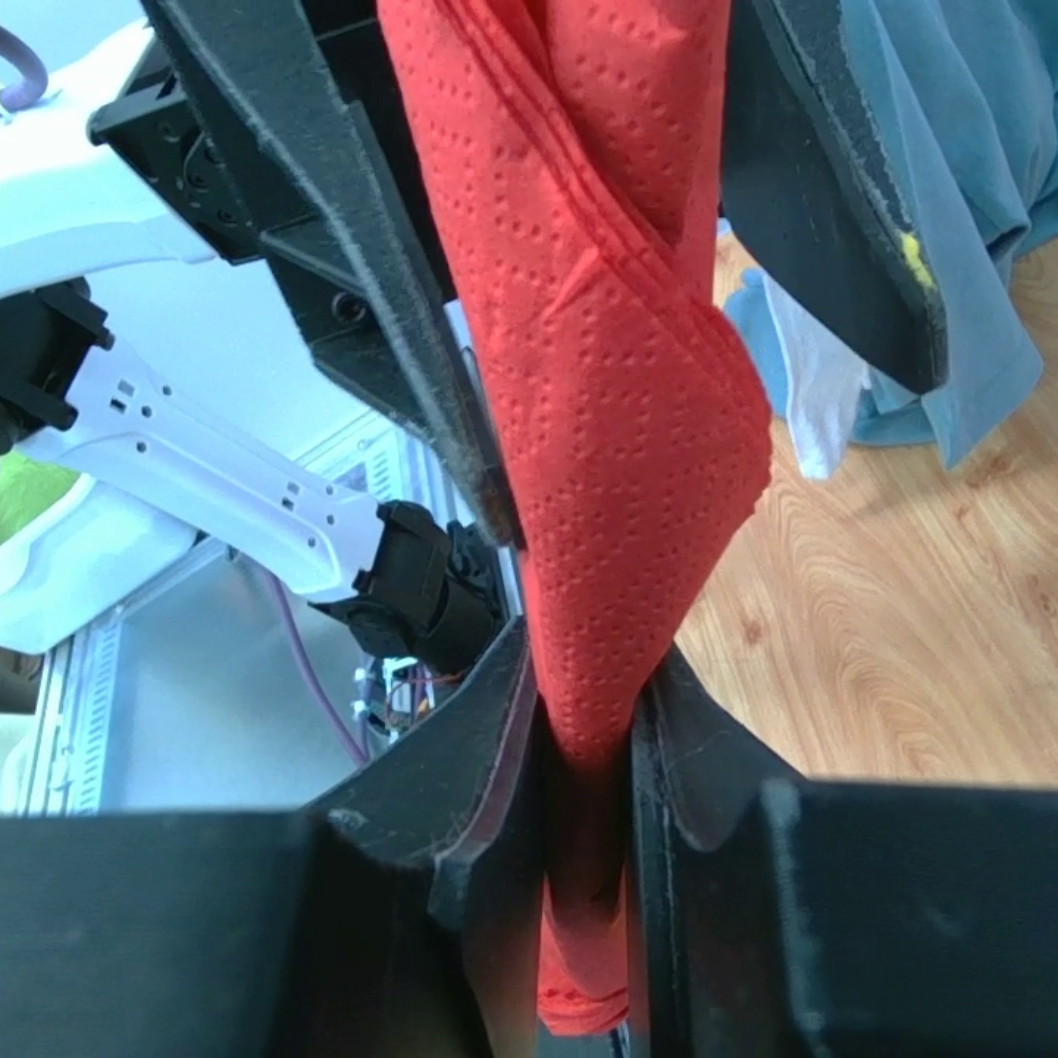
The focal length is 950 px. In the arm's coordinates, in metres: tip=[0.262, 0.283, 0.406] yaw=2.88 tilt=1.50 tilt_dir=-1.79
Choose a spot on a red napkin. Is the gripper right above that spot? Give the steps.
Red napkin: pixel (559, 90)
Spot straight below the gripper: (1003, 994)
Gap right in the image ≈ 0.044 m (as if seen from straight overhead; perspective puts the point's pixel left of the landing spot)
Gap up in the image ≈ -0.001 m
Image right, in the arm's axes = (cos(yaw), sin(yaw)) = (cos(2.88), sin(2.88)) = (-0.966, 0.259)
Image up, in the arm's axes = (-sin(yaw), cos(yaw)) = (-0.259, -0.966)
Move = gap right * image right + gap up * image up = 0.044 * (-0.966, 0.259) + (-0.001) * (-0.259, -0.966) = (-0.042, 0.012) m
Goal = tip + move = (0.262, 0.283) + (-0.042, 0.012) = (0.220, 0.295) m
Distance to move = sqrt((-0.042)^2 + 0.012^2) = 0.044 m
Lined up (within 0.02 m)? 0.044 >= 0.02, so no
